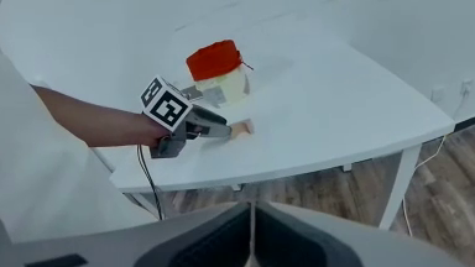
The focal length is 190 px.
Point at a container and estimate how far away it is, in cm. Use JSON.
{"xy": [215, 66], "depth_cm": 56.0}
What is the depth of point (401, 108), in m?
0.33
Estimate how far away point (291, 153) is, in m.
0.35
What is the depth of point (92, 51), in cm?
84.1
